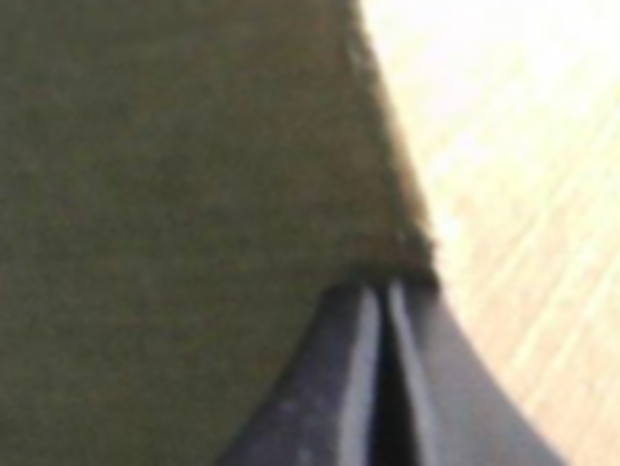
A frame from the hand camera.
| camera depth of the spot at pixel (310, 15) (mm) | 105 |
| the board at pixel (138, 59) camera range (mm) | 115 |
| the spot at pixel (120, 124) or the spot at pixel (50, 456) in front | spot at pixel (120, 124) |
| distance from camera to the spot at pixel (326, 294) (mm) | 116 |
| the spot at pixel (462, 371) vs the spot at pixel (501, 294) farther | spot at pixel (501, 294) |
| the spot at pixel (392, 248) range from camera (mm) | 117 |
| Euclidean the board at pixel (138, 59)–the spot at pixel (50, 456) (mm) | 70 |
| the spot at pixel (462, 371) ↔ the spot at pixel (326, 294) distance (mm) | 25 |
